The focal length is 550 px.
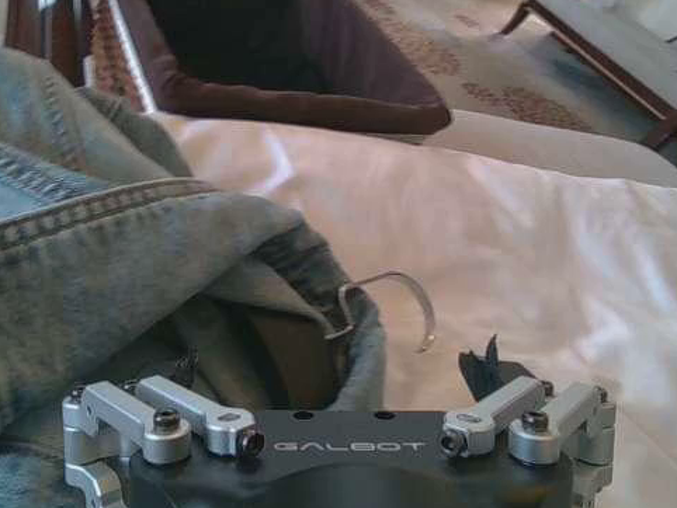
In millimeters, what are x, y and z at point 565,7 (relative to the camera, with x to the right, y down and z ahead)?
(1317, -1436, 3212)

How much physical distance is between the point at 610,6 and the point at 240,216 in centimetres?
385.6

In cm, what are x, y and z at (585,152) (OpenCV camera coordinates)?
(58.1, -24.1, 132.1)

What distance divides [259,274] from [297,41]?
0.636m

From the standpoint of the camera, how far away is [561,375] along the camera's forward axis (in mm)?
412

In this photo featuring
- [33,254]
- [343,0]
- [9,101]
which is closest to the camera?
[33,254]

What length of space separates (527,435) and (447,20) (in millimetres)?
3594

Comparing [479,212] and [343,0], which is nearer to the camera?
[479,212]

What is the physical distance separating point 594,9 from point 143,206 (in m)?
3.662

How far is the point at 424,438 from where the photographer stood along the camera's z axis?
0.128 meters

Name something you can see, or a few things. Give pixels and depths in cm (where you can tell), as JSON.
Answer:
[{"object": "jacket", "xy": [45, 277], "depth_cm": 18.9}, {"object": "clothes hanger", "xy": [426, 306]}]

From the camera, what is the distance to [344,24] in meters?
0.729

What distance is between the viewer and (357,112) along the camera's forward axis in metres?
0.521

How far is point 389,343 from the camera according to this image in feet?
1.226

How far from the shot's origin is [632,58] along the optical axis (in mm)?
2888

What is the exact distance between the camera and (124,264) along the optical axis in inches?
8.18

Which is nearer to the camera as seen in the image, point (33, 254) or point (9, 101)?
point (33, 254)

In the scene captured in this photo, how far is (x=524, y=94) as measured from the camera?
2.879m
